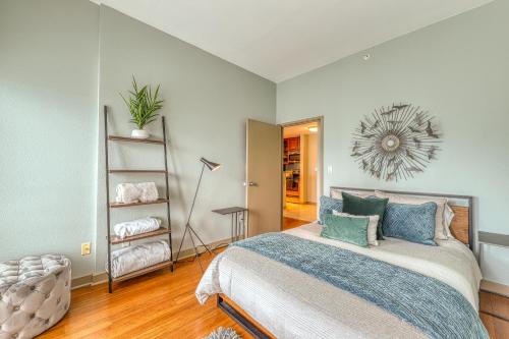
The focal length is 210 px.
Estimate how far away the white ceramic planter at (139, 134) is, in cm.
237.1
